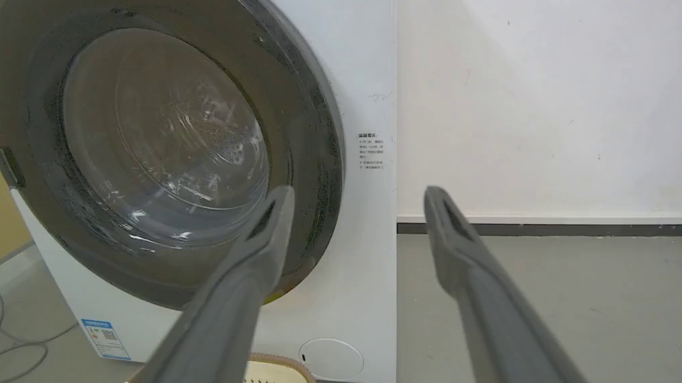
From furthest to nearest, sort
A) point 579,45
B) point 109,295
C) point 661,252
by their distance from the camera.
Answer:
point 661,252 → point 579,45 → point 109,295

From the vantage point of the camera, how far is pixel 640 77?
29.15 inches

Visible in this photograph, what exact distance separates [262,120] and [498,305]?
336 millimetres

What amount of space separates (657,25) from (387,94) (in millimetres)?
802

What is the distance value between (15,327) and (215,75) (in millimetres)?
928

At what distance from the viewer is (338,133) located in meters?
0.35

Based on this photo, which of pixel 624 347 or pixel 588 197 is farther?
pixel 588 197

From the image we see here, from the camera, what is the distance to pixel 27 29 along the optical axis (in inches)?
14.32

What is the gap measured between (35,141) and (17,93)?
0.07 metres

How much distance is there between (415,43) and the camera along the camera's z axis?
78.4 centimetres

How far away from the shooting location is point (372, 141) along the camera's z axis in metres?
0.39

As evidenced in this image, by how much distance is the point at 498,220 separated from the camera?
37.77 inches

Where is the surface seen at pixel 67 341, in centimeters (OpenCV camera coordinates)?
(-64.1, 35.2, 77.5)

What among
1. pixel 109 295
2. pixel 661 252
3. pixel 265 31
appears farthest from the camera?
pixel 661 252

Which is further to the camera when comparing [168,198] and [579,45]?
[579,45]

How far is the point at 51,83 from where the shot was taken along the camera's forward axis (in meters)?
0.42

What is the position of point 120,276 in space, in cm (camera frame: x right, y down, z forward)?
(-33.5, 12.9, 50.8)

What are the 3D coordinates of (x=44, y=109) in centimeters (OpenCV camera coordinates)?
(-39.6, -11.0, 43.2)

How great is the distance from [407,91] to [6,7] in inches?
29.00

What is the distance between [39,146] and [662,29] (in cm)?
122.6

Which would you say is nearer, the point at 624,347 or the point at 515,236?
the point at 624,347

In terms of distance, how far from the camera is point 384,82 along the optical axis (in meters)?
0.35

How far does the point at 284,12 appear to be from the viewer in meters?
0.34
